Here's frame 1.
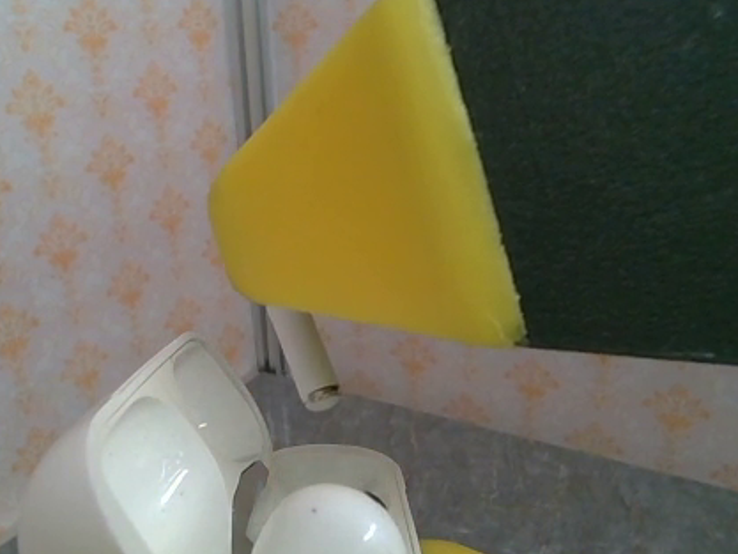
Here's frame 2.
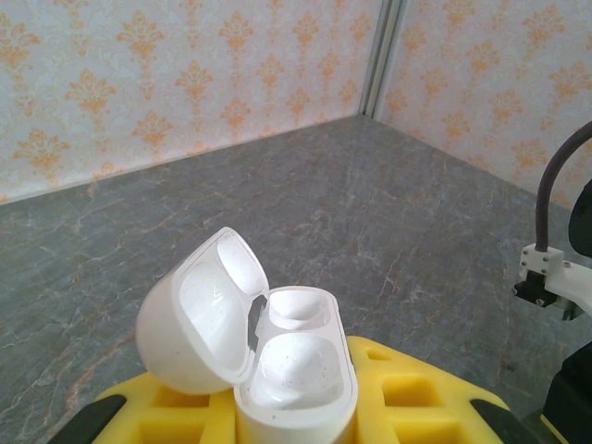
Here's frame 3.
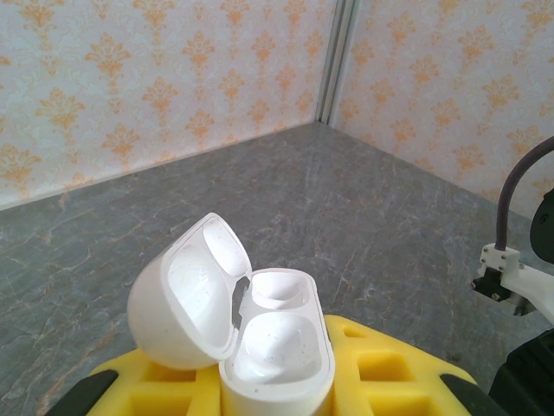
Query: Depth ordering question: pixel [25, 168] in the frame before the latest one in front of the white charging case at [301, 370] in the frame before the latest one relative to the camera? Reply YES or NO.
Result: NO
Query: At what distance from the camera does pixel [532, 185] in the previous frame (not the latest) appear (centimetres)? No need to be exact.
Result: 63 cm
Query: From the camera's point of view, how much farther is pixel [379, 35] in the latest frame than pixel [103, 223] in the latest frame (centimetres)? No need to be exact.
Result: 27 cm
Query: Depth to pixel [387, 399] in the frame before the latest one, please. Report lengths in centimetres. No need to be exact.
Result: 7 cm
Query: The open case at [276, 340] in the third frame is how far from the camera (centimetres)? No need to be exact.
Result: 7 cm
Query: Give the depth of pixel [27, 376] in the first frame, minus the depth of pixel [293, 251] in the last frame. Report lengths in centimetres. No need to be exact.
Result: 19 cm
